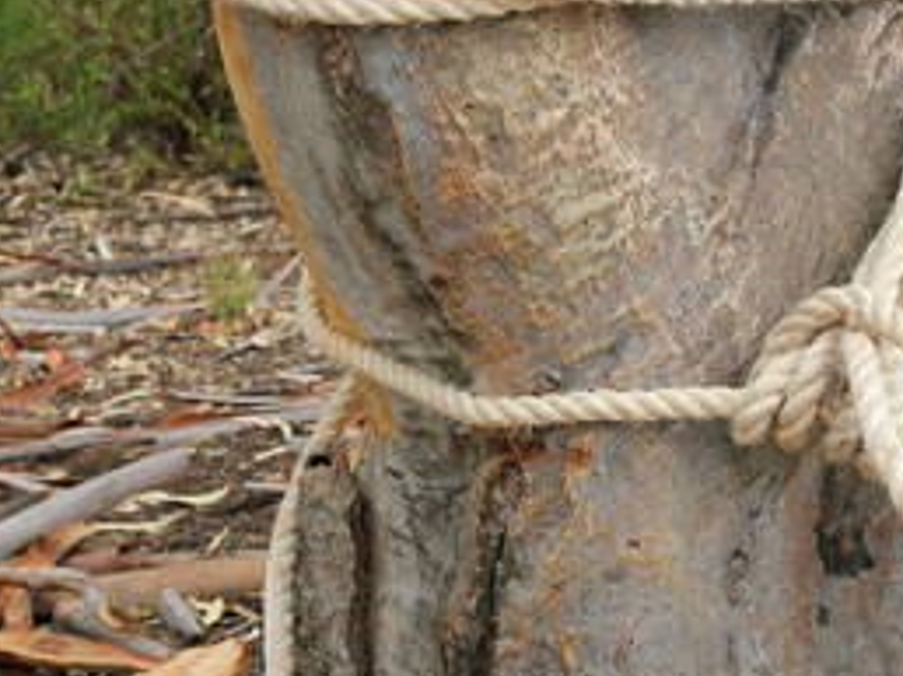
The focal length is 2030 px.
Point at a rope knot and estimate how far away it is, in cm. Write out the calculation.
Location: (817, 380)
Edge pixels: (750, 446), (876, 299)
Apparent size = √((876 − 750)² + (446 − 299)²) = 194 px
Real size ≈ 8.5 cm
Depth = focal length × real size ÷ apparent size = 2030 × 8.5 ÷ 194 = 88.9 cm
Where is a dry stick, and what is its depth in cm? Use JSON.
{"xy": [131, 436], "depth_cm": 175.7}
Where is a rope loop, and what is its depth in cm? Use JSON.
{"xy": [894, 464], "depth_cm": 83.3}
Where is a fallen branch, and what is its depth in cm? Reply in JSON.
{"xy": [152, 586], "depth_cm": 142.1}
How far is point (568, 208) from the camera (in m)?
0.91
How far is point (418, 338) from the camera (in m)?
0.93
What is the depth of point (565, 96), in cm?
89.3
